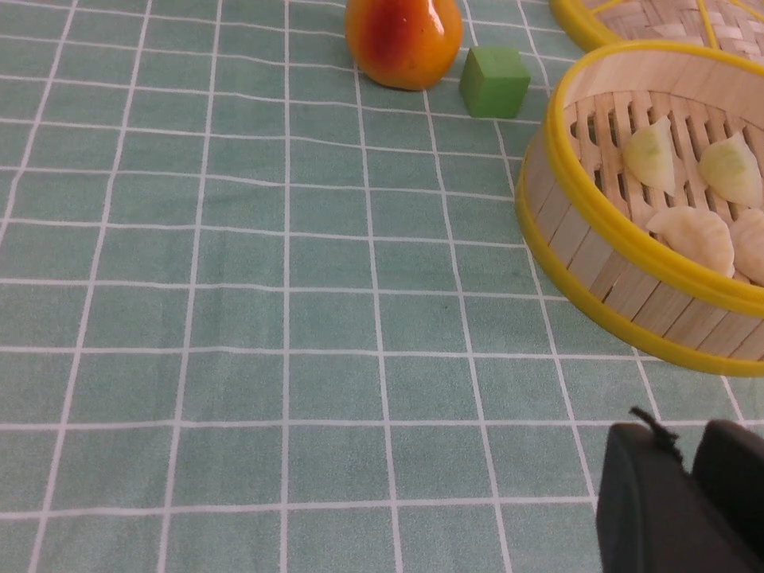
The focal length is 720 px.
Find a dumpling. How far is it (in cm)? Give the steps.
Position in the image: (691, 235)
Edge pixels: (656, 213), (734, 252)
Span in the image = sqrt((734 - 656)**2 + (252 - 213)**2) = 87 px
Actual span ~ 4.6 cm
Depth = focal length * actual span / span in the image = 720 * 4.6 / 87 = 38.1 cm
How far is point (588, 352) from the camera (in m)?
0.40
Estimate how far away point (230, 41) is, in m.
0.51
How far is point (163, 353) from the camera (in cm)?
34.9
